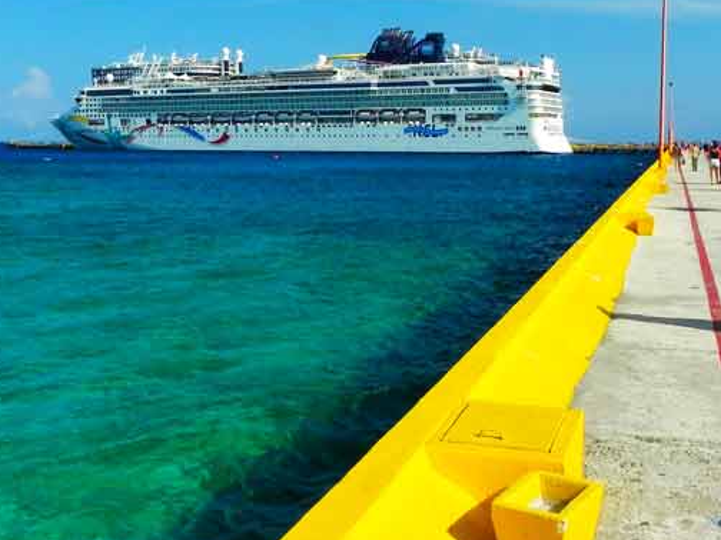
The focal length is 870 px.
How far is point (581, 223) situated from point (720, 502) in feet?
67.4

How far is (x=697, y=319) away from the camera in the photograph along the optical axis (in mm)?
7068

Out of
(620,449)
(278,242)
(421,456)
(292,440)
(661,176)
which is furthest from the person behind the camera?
(661,176)

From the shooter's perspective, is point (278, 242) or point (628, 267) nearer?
point (628, 267)

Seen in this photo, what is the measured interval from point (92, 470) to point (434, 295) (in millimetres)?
7212

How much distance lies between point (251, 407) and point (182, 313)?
4547 mm

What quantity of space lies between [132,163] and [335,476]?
7856cm

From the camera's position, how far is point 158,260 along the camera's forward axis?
1712cm

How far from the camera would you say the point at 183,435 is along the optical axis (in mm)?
6685

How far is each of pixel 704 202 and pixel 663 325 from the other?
47.1 ft

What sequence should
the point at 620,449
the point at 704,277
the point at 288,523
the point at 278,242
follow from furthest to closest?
the point at 278,242 > the point at 704,277 > the point at 288,523 > the point at 620,449

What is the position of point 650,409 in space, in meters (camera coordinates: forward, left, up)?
(4.81, -1.63, -0.79)

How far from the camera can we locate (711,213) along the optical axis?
1678 centimetres

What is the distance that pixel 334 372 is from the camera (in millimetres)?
8431

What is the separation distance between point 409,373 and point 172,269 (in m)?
8.53

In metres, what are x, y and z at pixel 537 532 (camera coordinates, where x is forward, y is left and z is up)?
(2.93, -0.60, -0.89)

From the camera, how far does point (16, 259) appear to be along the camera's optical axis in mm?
17834

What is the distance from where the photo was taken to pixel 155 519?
5.23 metres

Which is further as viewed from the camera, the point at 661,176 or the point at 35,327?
the point at 661,176

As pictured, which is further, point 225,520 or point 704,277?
point 704,277

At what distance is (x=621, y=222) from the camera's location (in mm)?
12714

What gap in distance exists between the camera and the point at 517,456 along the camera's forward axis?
331 centimetres

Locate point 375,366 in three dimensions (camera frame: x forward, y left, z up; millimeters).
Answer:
(8613, -152, -953)
